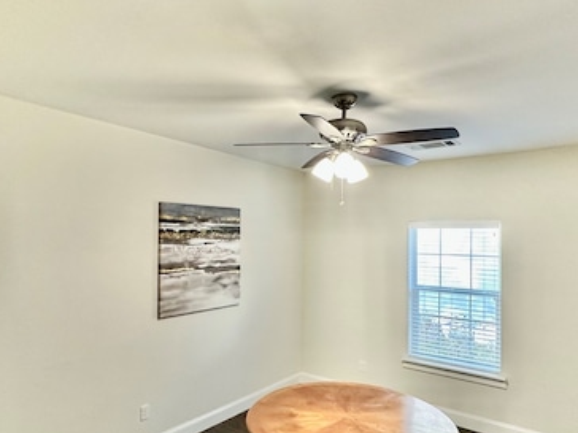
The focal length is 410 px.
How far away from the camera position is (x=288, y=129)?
3.07 metres

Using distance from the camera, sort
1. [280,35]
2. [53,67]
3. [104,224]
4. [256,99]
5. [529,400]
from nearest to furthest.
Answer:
[280,35]
[53,67]
[256,99]
[104,224]
[529,400]

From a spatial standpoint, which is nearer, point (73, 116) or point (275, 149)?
point (73, 116)

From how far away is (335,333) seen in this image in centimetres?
459

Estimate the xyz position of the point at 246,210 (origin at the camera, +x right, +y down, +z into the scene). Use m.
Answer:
(-0.44, -0.06, 4.11)

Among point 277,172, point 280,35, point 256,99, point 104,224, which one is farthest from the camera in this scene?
point 277,172

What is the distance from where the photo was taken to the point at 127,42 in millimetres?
1749

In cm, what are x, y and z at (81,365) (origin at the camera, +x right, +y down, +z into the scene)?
(-143, 103, 272)

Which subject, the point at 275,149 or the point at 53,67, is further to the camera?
the point at 275,149

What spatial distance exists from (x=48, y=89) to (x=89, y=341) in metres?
1.67

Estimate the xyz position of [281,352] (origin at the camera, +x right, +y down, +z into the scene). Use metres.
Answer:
(-0.09, 1.53, 4.52)

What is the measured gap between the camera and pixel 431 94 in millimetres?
2366

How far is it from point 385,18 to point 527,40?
65 centimetres

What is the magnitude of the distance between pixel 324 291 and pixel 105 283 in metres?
2.53

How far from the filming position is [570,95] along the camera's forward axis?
2387 millimetres

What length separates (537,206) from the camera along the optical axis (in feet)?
11.8

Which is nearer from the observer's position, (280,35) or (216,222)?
(280,35)

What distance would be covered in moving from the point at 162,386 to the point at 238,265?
1.27m

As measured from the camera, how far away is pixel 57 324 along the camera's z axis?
102 inches

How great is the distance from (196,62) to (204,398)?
9.55 feet

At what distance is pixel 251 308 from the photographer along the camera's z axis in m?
4.13

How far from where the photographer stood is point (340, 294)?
458 centimetres

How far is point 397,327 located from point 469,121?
7.40 feet
